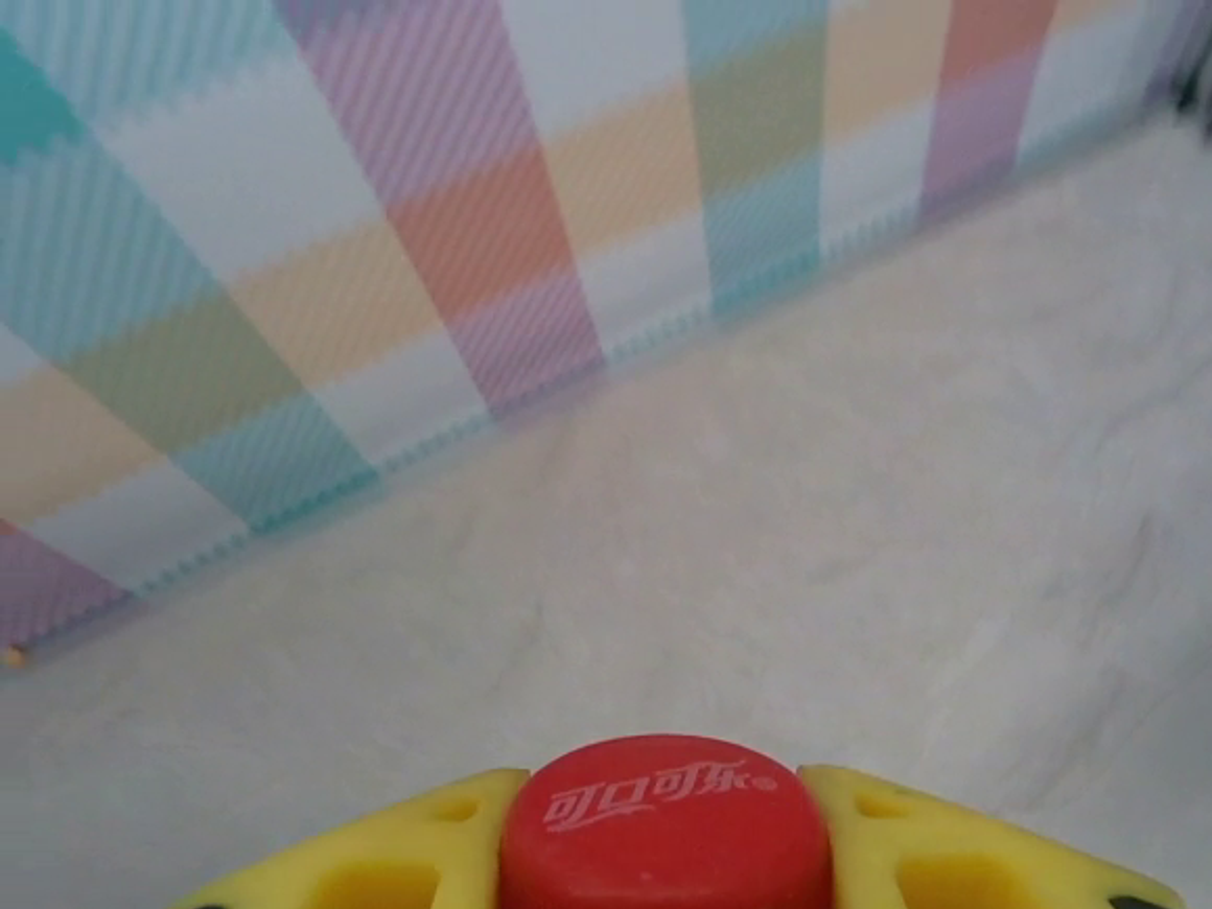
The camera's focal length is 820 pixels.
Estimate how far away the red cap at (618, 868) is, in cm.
7.0
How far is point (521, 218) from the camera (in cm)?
45.5
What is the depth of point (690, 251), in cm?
53.8
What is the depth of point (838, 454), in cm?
50.5
